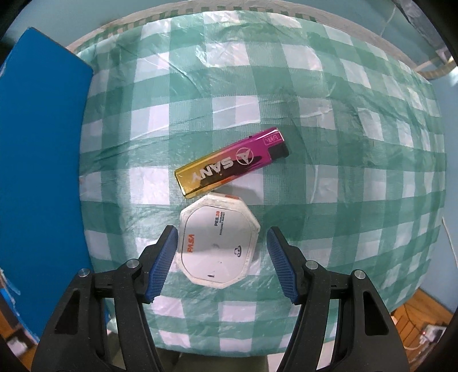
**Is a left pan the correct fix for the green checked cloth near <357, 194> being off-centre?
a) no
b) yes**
a

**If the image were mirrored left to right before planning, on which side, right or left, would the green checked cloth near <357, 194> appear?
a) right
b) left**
b

